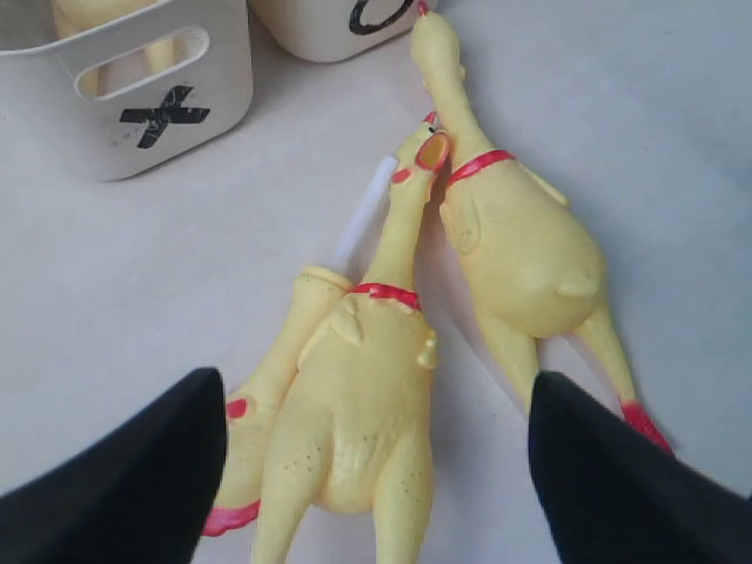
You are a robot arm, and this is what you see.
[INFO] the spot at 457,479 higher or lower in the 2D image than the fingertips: lower
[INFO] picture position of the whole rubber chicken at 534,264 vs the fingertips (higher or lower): higher
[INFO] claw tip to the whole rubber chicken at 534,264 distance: 247 millimeters
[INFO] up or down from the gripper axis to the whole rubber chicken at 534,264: down
